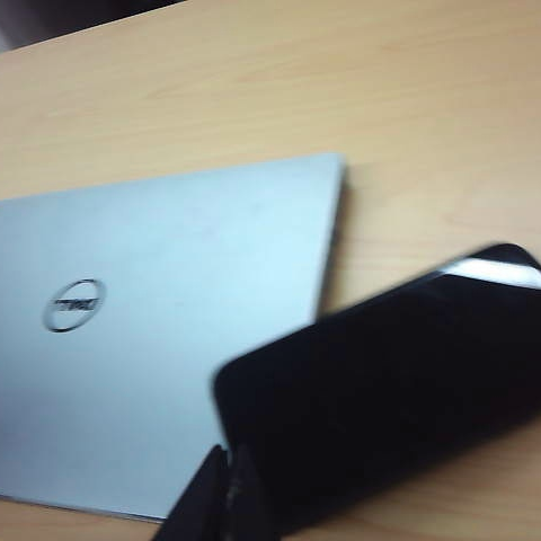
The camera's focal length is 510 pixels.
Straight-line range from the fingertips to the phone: 14 cm.
